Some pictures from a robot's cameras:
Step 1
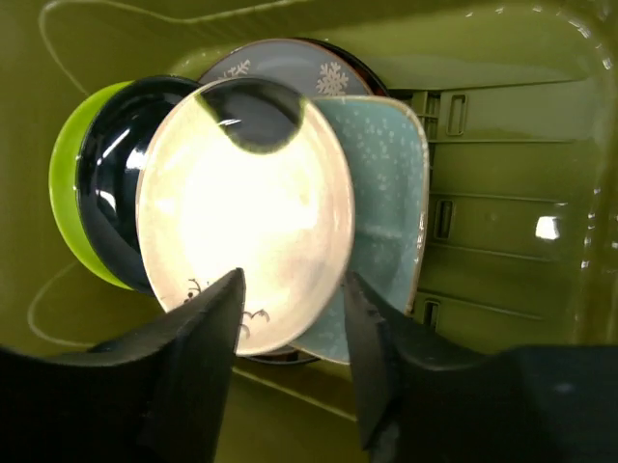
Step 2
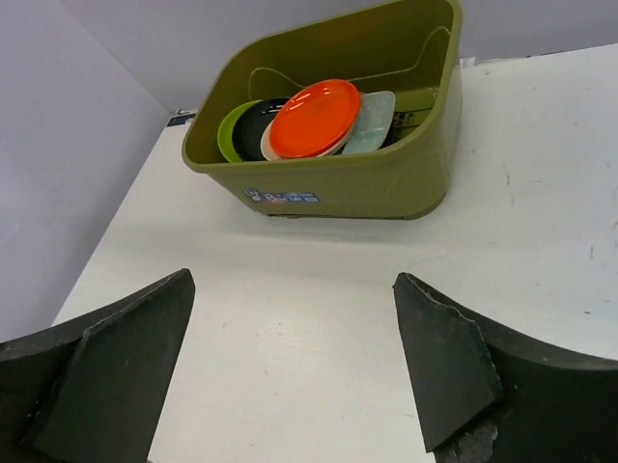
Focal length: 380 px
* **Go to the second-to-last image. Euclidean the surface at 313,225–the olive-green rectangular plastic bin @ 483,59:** 139 mm
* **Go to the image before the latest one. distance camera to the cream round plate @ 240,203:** 220 mm
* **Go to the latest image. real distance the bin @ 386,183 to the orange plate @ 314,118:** 193 mm
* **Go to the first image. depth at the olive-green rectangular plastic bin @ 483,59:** 215 mm
